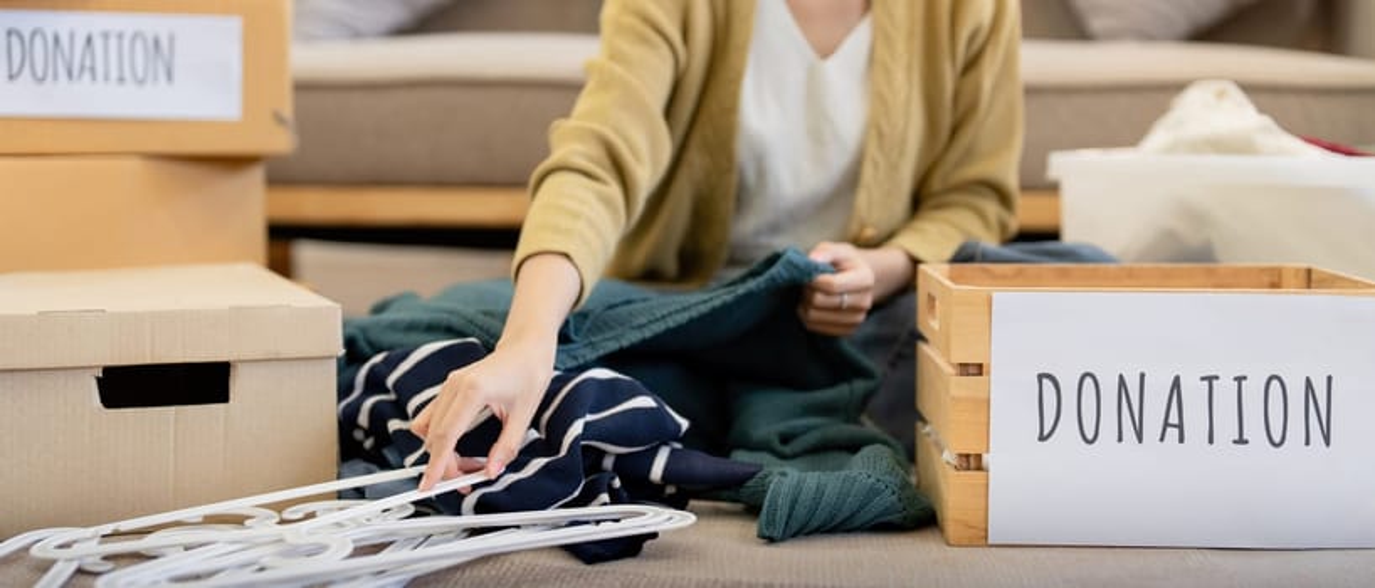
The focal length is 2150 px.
- Compared with the navy and white striped fabric located at (557, 444), is the dark green fabric located at (713, 382) farther from the camera? Answer yes or no.
= Yes
- Which object lies further away from the lens, the point at (701, 227) or the point at (474, 98)?
= point at (474, 98)
- How far does the camera sit from the point at (15, 136) (feet)? Digits only.
= 6.8
- Find the real distance, not the image one, between the navy and white striped fabric located at (557, 444) and the dark green fabric located at (713, 382). (Unit: feet) Digits only.
= 1.2
- Depth to the point at (1002, 155), please. (Unit: feet) Digits only.
= 7.4
- Estimate how far the point at (474, 98) lies from the point at (701, 227) in the physical scene. (Unit: feet) Digits only.
= 2.2
